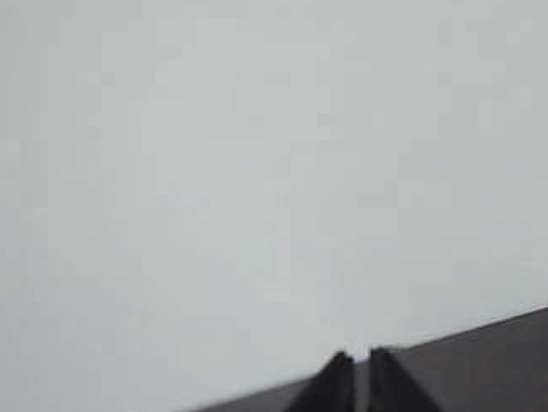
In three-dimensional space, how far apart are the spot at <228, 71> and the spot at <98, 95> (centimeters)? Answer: Roughly 13.7 centimeters.
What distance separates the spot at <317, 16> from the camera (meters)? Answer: Roughly 0.717 meters.
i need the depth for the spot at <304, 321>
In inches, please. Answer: Roughly 31.9 inches.
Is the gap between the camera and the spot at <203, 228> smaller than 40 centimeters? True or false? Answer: False.
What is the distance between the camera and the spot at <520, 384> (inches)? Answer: Roughly 24.9 inches.
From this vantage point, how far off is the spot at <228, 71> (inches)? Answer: Roughly 29.6 inches.
